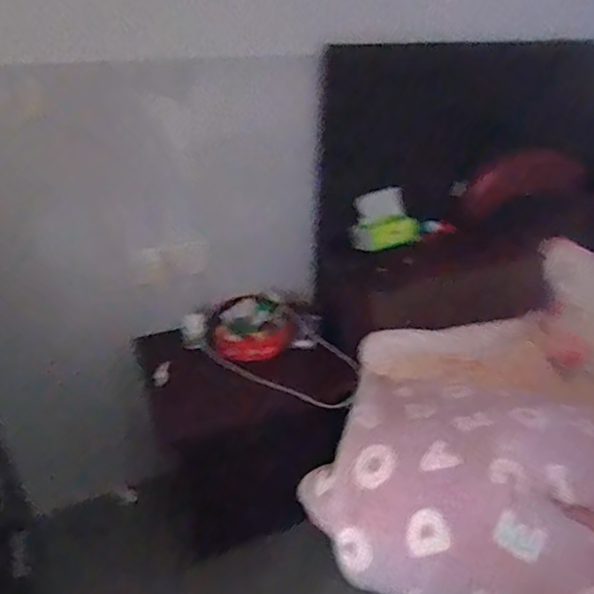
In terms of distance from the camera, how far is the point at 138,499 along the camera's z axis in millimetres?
1428

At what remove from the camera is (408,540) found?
0.451 m

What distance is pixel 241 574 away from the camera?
55.88 inches

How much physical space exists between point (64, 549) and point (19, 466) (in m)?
0.220

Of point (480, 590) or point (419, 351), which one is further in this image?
point (419, 351)

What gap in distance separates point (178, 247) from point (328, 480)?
3.218 feet

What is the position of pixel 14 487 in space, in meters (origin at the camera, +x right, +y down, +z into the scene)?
(-0.640, 0.435, 1.344)

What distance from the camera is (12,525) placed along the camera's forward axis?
1.304m

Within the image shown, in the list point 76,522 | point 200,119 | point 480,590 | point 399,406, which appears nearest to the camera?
point 480,590

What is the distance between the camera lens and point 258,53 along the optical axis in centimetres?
114.1

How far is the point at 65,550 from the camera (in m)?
1.346

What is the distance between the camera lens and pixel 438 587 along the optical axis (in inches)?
17.47

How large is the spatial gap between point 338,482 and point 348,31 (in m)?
0.988

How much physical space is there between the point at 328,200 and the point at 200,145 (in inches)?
12.91

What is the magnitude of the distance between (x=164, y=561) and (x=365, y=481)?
1113mm

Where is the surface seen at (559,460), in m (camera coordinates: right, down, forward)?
(0.249, 0.155, 0.493)

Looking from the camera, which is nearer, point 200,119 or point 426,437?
point 426,437

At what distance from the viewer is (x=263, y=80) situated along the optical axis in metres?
1.187

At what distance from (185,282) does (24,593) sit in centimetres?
75.7

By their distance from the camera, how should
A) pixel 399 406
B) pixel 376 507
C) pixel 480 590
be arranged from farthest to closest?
1. pixel 399 406
2. pixel 376 507
3. pixel 480 590

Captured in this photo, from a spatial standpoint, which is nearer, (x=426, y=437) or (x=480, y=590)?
(x=480, y=590)

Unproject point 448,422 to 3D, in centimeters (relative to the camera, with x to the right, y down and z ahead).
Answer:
(15.1, 12.4, 52.5)

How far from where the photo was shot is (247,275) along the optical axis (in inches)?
56.45
